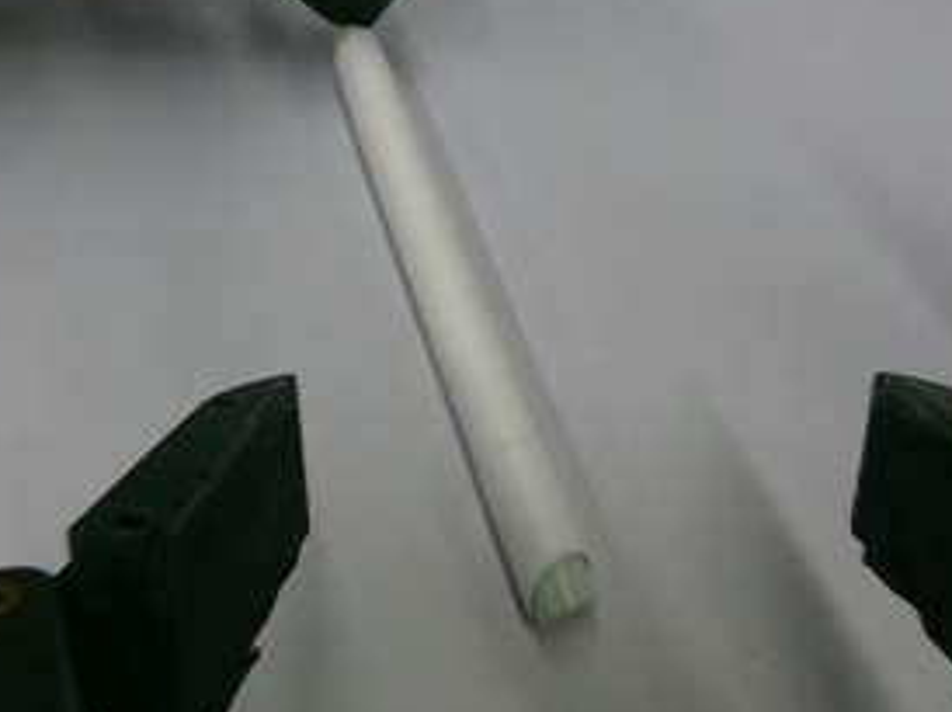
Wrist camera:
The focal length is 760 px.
1. How wide is the white stick where the fingers would close on it (cm)?
Around 1.2 centimetres.
2. Say the depth of the white stick. In cm, please.
Around 12.8 centimetres.
